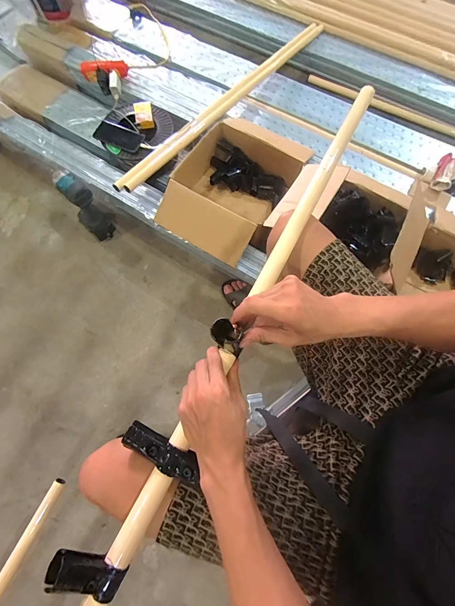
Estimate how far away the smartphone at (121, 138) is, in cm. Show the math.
Opposite edges: (96, 128), (140, 145)
Real size across the view ≈ 15.5 cm
Size in the image = √((140 − 96)² + (145 − 128)²) = 47 px
Focal length ≈ 290 px
Depth = focal length × real size ÷ size in the image = 290 × 15.5 ÷ 47 = 95.6 cm
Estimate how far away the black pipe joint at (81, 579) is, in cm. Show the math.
Opposite edges: (47, 567), (121, 581)
Real size across the view ≈ 8.2 cm
Size in the image = √((121 − 47)² + (581 − 567)²) = 75 px
Depth = focal length × real size ÷ size in the image = 290 × 8.2 ÷ 75 = 31.7 cm
